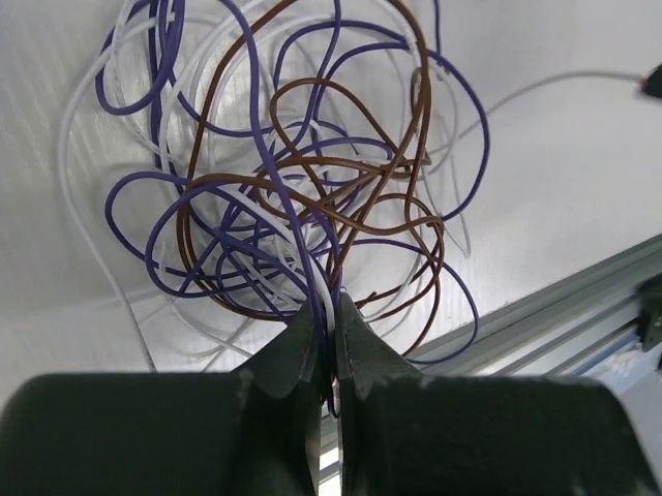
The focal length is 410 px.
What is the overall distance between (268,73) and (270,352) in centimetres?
9.1

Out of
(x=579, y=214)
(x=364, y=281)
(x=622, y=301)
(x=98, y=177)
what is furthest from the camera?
(x=622, y=301)

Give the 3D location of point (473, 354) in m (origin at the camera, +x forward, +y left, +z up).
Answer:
(0.249, -0.097, -0.060)

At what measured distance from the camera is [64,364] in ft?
0.436

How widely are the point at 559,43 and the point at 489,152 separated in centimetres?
6.8

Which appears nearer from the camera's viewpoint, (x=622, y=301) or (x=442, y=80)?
(x=442, y=80)

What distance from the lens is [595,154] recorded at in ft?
0.800

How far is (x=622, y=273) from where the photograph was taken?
1.031ft

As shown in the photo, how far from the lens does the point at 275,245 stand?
5.57 inches

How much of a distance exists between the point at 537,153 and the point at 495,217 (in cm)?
4.3

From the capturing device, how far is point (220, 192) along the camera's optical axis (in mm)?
122

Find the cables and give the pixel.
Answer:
(300,186)

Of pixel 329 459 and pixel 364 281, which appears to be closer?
pixel 364 281

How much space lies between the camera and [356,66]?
0.483ft

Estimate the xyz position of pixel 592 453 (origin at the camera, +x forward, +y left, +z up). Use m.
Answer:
(0.027, -0.019, -0.014)

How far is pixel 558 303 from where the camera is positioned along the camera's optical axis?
28.1cm

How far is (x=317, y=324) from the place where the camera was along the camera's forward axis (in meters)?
0.109

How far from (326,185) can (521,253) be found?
5.89 inches
